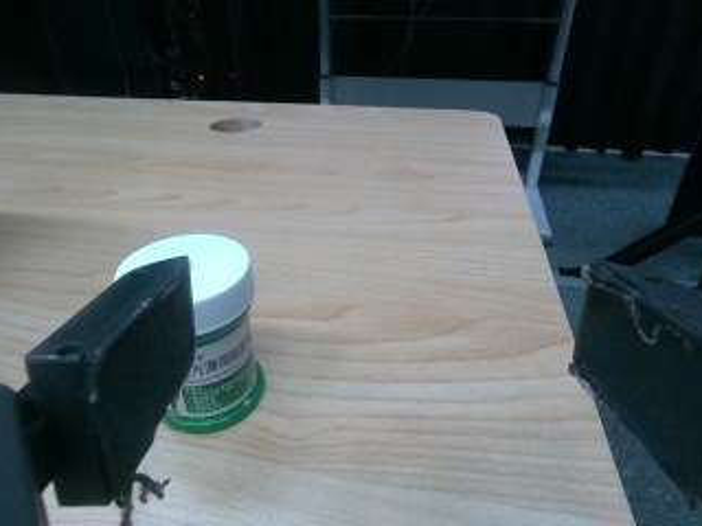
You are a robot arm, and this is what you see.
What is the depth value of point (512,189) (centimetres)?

33.0 centimetres

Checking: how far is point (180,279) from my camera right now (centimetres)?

8.9 centimetres

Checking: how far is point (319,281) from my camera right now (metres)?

0.235 metres

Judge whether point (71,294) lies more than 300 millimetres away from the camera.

no

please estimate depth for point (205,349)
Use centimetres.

14.2 centimetres

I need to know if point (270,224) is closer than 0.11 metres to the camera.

no

